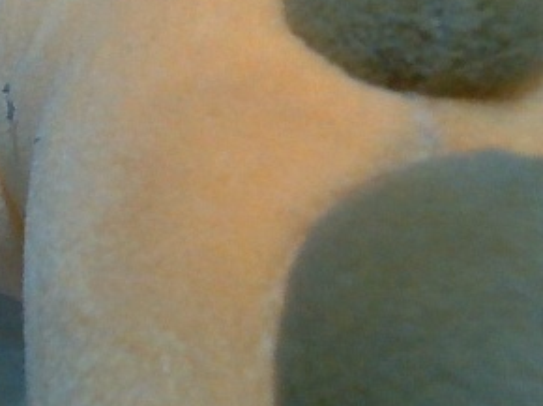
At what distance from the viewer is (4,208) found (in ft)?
0.33

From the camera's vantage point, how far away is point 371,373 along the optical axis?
0.05 meters

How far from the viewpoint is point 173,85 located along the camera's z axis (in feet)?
0.22

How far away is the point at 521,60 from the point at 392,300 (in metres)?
0.03

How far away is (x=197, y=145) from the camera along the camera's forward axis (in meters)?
0.06

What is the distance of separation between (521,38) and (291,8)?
0.02 m

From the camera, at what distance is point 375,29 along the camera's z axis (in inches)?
2.45

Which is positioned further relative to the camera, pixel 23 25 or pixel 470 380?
pixel 23 25

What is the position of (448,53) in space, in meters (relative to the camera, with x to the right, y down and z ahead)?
(0.014, -0.012, 0.061)

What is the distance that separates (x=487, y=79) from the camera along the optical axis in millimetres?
63

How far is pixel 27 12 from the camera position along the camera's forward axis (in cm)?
9.2

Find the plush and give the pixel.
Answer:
(205, 173)

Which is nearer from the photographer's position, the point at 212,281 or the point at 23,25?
the point at 212,281

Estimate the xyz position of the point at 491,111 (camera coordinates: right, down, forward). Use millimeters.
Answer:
(18, -8, 65)

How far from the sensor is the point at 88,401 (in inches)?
2.40

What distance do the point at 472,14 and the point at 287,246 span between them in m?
0.02
